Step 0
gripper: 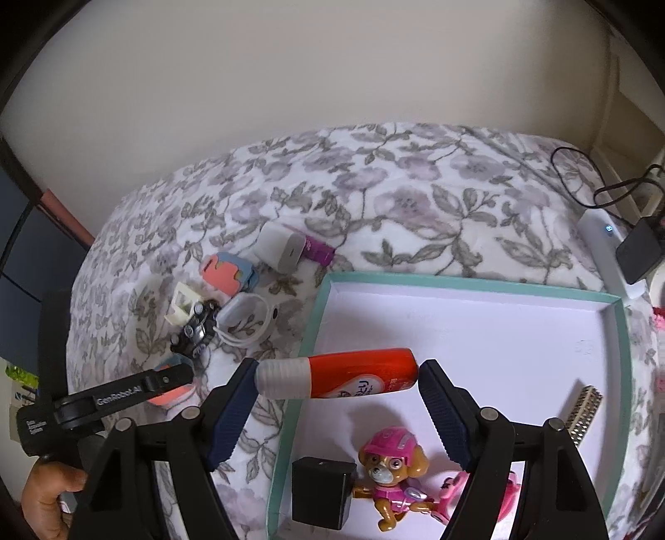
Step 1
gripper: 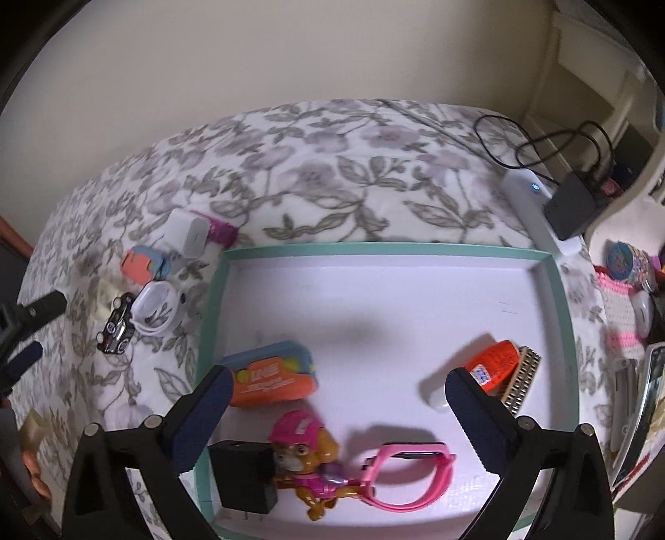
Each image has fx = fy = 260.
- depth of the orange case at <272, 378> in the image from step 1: 158 millimetres.
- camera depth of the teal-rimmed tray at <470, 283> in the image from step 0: 181 millimetres.
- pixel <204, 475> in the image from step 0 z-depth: 45 millimetres.
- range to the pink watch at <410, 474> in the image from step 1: 144 millimetres.
